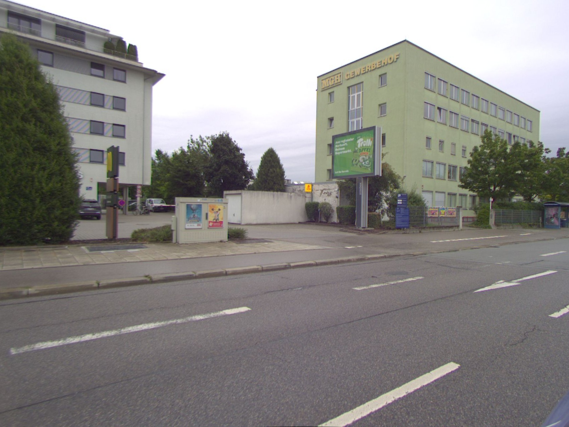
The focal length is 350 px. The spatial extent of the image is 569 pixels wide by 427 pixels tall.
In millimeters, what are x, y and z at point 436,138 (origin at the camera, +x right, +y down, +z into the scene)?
(18117, -8507, 41012)

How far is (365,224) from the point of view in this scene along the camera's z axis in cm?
2114

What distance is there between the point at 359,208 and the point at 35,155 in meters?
15.8

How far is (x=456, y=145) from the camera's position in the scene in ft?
143

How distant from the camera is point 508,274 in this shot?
8.60m

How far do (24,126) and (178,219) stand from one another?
5.17 metres

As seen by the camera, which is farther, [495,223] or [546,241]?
[495,223]

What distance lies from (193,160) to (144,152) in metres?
13.0

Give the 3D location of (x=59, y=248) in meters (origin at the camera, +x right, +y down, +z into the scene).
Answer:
(-6.58, 0.98, 10.67)

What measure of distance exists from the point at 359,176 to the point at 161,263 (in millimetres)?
14523

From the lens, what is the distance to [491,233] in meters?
23.4

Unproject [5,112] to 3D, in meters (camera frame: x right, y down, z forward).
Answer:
(-8.10, -2.82, 10.65)

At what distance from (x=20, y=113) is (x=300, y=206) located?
19.8m

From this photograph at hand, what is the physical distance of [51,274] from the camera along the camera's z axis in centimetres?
763

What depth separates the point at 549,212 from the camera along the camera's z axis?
3481cm

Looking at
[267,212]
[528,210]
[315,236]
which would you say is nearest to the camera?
[315,236]

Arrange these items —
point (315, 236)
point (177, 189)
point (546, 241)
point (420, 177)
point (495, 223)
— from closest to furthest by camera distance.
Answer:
point (315, 236)
point (546, 241)
point (495, 223)
point (420, 177)
point (177, 189)

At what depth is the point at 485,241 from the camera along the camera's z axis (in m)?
19.1

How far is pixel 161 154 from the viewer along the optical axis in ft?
194

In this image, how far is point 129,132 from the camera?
37276 millimetres

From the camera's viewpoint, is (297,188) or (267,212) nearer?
(267,212)

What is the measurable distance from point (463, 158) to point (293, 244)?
128 ft

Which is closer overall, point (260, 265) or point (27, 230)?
point (260, 265)
